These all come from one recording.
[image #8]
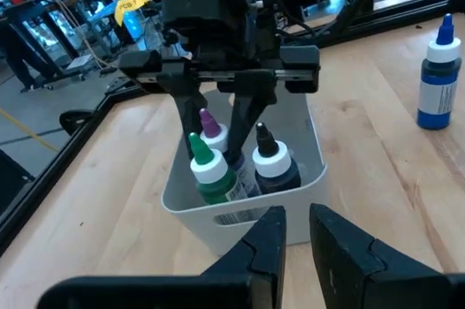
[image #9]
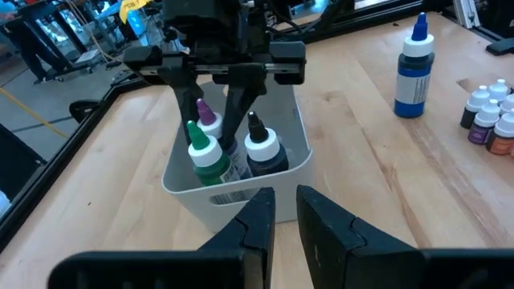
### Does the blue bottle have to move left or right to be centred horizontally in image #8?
left

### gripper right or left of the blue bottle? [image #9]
left

